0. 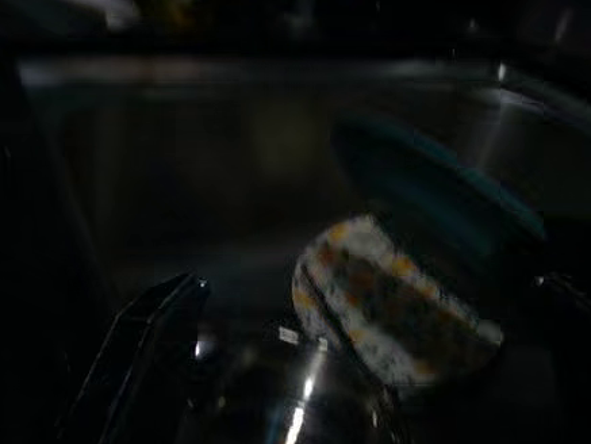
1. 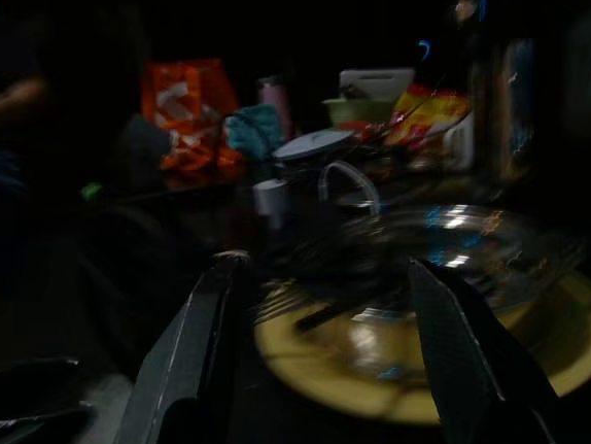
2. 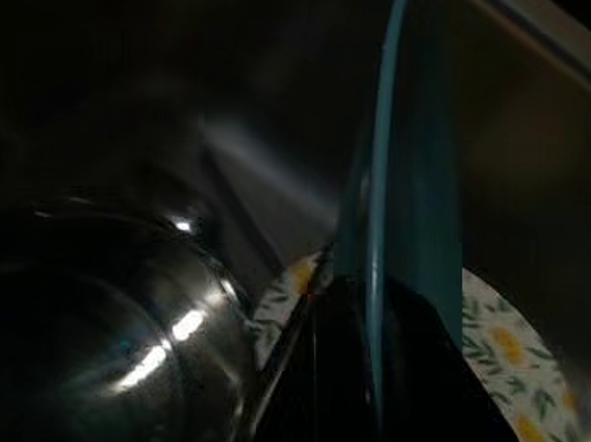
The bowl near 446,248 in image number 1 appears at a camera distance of 0.27 metres.
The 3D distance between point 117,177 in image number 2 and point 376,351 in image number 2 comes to 0.33 metres.
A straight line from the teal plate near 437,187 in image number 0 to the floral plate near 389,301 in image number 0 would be 0.22 metres long.
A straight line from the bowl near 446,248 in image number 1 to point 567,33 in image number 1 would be 0.28 metres long.
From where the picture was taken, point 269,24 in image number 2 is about 0.39 metres away.
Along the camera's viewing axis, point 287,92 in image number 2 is 0.42 metres out.
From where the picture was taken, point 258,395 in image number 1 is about 0.24 metres away.
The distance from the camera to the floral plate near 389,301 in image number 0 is 0.47 metres.
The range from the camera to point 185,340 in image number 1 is 0.07 metres.
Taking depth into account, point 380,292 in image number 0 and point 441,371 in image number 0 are 0.09 metres apart.
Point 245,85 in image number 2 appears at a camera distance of 0.42 metres.
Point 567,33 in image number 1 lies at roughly 0.39 metres from the camera.
